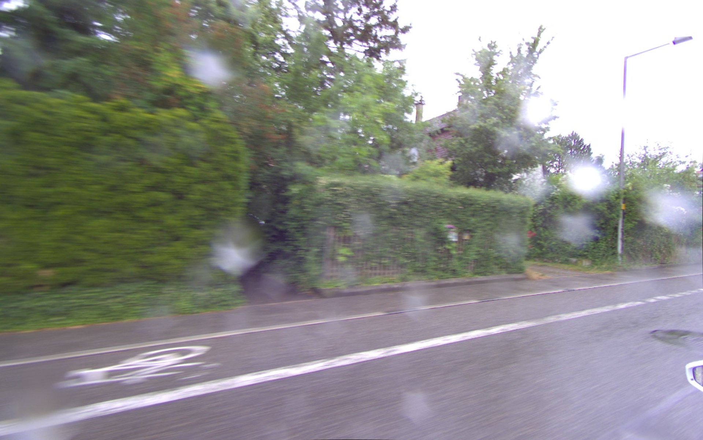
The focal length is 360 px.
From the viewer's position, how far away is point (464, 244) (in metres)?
9.32

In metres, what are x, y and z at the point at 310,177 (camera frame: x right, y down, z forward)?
(-0.97, -0.96, 7.95)

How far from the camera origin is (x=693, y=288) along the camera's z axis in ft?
31.0

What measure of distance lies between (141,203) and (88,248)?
0.94m

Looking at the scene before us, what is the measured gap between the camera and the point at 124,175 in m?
5.49

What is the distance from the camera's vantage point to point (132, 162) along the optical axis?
222 inches

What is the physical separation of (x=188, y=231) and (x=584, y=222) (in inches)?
570

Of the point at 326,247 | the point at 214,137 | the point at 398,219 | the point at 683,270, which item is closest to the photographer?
the point at 214,137

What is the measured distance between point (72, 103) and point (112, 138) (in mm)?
769

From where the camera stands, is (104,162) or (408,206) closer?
(104,162)

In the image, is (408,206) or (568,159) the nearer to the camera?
(408,206)

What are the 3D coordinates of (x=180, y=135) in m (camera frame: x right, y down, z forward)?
(-2.89, -1.38, 5.98)

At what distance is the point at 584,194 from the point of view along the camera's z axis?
1356cm

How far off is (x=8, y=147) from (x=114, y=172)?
4.03 feet

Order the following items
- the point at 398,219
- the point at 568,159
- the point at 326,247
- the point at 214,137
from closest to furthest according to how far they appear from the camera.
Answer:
the point at 214,137 → the point at 326,247 → the point at 398,219 → the point at 568,159

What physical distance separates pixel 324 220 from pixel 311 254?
2.68ft

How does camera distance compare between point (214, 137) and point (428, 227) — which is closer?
point (214, 137)

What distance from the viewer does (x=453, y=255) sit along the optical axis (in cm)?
910

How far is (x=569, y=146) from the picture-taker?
52.2 meters

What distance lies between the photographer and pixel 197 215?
607 cm

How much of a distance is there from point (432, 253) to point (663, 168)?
1969 cm

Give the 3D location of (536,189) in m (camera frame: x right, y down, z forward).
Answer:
(8.26, -1.47, 16.32)

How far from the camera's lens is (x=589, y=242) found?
14146mm
